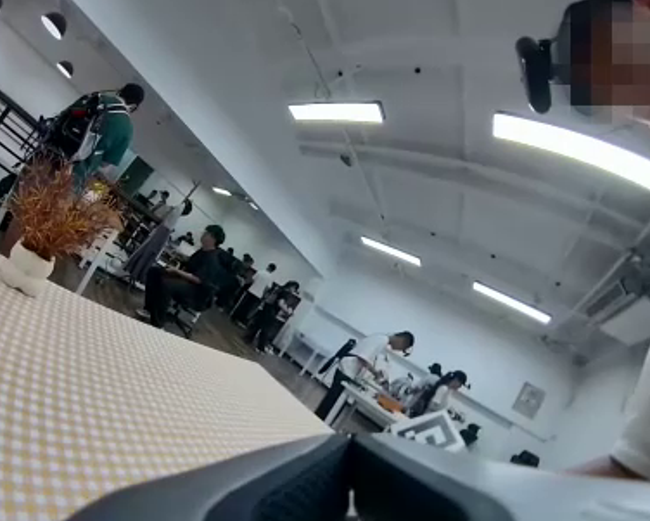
Could you check which is nearer to the camera, pixel (x=486, y=298) or pixel (x=502, y=260)?
=> pixel (x=502, y=260)
What depth would a depth sensor at the camera report for pixel (x=168, y=85) in centimeters? Leave out the unit.
=> 280
How far is pixel (x=415, y=246) located from pixel (x=168, y=85) in centimeters? Leave out the unit.
=> 439
